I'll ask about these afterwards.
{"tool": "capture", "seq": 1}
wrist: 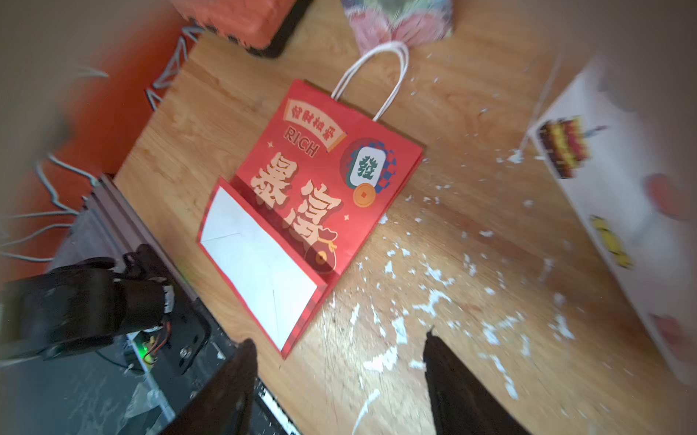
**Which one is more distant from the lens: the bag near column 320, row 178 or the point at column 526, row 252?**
bag near column 320, row 178

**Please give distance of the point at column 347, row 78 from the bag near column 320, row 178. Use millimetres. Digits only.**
135

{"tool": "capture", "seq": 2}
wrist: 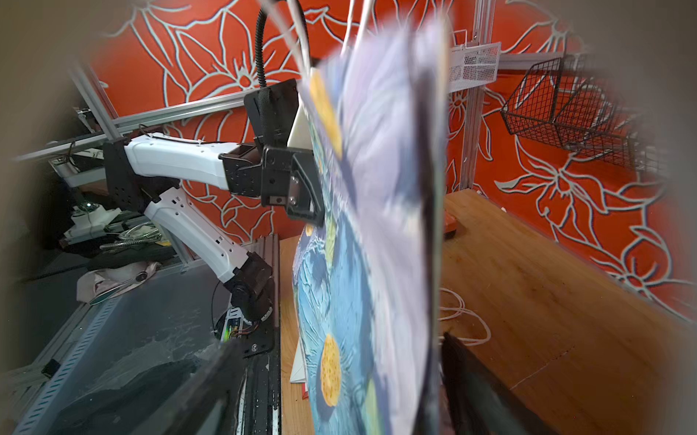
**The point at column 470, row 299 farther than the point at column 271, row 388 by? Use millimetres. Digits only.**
106

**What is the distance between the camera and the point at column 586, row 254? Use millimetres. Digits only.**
557

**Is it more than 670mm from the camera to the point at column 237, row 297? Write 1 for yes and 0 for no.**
0

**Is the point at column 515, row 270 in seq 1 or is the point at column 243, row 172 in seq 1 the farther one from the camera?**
point at column 243, row 172 in seq 1

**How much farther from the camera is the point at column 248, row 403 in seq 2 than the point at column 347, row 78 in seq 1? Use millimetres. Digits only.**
98

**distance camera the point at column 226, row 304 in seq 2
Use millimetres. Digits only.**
599

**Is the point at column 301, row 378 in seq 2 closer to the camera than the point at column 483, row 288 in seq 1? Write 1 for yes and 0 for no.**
0

